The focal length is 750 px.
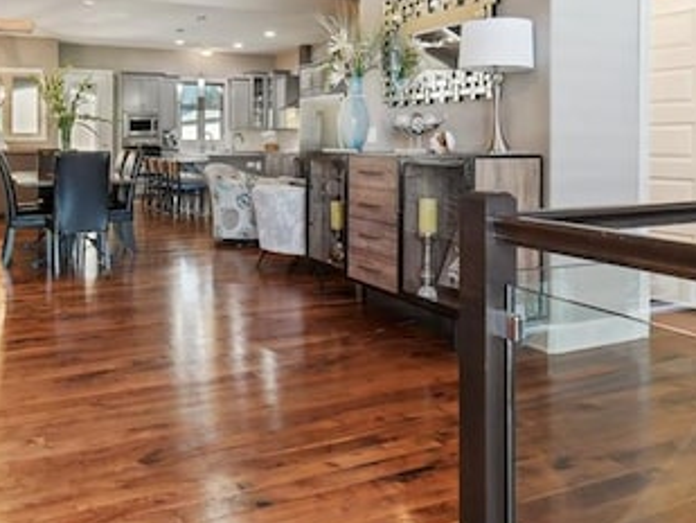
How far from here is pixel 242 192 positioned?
23.4ft

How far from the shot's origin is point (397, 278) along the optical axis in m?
4.25

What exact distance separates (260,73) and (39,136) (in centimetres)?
447

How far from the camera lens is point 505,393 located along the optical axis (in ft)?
5.68

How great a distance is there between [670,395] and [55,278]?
448cm

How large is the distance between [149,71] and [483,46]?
10469 mm

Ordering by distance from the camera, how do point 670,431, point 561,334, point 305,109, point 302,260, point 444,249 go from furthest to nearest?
point 305,109 → point 302,260 → point 444,249 → point 670,431 → point 561,334

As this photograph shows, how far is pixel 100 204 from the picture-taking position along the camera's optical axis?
19.4ft

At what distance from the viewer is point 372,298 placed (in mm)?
4984

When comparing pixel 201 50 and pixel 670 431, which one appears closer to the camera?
pixel 670 431

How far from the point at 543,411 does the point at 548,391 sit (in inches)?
3.6

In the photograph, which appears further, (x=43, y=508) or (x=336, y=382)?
(x=336, y=382)

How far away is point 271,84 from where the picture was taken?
14.0 m

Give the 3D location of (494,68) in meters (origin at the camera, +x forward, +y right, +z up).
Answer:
(3.91, 0.75, 1.01)

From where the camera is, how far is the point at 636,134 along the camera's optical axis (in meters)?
4.14

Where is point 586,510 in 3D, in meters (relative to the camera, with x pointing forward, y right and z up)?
(2.23, 0.66, -0.69)

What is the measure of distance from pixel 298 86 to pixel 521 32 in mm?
9638

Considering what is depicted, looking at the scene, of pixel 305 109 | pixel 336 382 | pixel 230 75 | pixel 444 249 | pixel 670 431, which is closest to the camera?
pixel 670 431

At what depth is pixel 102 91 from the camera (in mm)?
12390

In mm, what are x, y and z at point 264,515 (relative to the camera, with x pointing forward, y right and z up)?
(2195, -246, -722)

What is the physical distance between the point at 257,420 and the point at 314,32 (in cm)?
960

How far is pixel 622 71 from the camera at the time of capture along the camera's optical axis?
407cm
